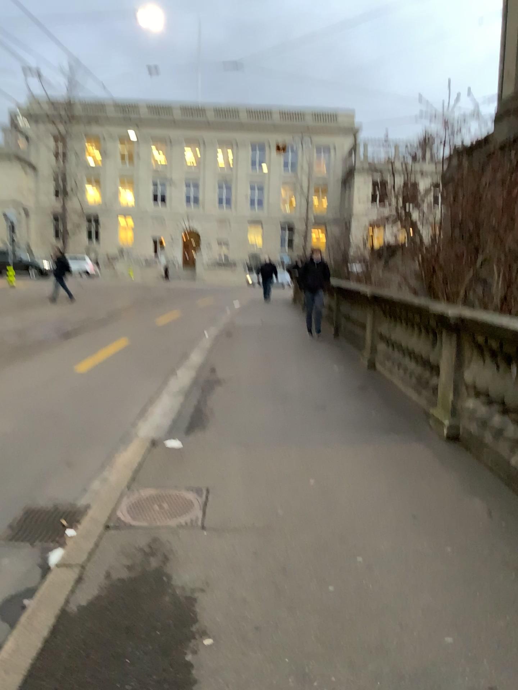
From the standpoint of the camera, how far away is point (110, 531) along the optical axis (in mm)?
3141

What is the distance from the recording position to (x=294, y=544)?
3.00 meters

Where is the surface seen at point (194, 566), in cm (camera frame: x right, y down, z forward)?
(-31, 112, 278)

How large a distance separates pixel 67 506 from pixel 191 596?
4.98ft

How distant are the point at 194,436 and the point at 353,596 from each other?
8.20 ft

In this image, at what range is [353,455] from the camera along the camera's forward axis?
4.40 meters

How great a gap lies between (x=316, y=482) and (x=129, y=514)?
1.25m

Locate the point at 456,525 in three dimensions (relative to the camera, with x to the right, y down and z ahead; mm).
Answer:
(1120, 1066, 3230)

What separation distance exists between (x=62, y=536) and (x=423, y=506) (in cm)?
213

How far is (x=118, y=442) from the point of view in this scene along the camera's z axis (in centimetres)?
498

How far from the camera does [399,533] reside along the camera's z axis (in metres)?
3.13

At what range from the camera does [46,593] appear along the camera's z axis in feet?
8.24

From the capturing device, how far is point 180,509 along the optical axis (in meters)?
3.39

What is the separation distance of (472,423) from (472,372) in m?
0.41

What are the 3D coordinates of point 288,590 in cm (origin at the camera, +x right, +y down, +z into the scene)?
(14, 114, 258)

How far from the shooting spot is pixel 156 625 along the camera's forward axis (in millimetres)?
2316

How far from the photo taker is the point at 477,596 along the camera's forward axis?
2.56 metres
